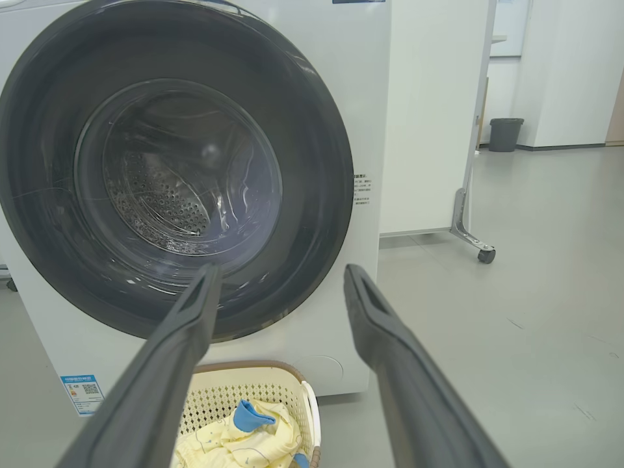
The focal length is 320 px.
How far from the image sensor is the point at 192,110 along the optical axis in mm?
407

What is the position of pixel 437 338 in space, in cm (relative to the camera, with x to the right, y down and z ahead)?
(30.5, 25.7, 82.4)

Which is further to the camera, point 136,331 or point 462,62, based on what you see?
point 462,62

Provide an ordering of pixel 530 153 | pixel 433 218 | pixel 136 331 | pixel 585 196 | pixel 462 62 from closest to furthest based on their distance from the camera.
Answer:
1. pixel 136 331
2. pixel 462 62
3. pixel 433 218
4. pixel 585 196
5. pixel 530 153

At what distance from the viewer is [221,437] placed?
1.615 ft

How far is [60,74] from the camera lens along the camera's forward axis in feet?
1.08

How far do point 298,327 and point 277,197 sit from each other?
23.3 cm

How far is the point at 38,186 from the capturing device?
1.242 ft

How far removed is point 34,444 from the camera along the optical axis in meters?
0.54

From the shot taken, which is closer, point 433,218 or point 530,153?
point 433,218

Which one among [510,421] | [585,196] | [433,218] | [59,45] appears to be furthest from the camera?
[585,196]

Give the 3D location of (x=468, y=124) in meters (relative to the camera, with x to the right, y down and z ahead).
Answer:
(0.540, -0.381, 1.150)

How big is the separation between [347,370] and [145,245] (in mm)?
422

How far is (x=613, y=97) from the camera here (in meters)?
2.90

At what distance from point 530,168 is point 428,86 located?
179.2cm

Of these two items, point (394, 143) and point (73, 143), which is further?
point (394, 143)

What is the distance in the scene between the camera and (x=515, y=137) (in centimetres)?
315.1

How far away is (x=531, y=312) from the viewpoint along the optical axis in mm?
909

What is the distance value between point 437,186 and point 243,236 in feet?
3.05

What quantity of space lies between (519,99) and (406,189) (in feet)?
9.19

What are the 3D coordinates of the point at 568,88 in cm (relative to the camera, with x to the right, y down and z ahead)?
(221.0, -126.2, 285.9)

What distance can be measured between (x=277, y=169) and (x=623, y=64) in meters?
3.82

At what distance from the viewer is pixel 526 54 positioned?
298.1 cm
